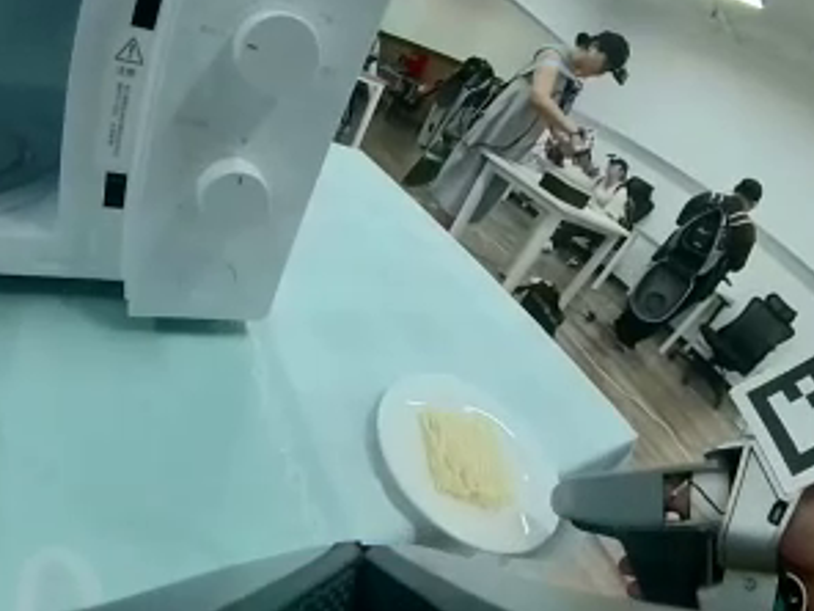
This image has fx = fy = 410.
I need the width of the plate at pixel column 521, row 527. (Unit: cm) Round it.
15 cm
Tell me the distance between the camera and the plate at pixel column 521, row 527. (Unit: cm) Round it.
25 cm
